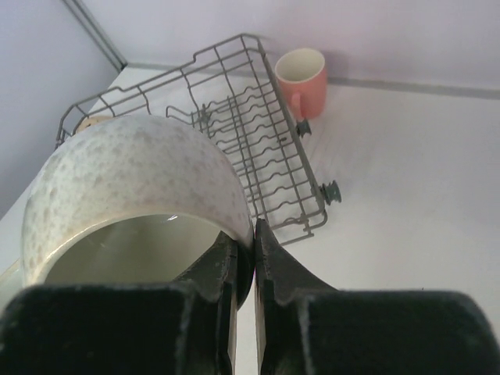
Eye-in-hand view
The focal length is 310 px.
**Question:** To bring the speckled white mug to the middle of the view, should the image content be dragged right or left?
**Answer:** right

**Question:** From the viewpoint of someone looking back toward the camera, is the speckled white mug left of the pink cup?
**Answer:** no

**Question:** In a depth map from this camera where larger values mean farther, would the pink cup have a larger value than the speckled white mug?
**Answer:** yes

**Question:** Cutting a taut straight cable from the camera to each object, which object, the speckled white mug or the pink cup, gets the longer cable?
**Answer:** the pink cup

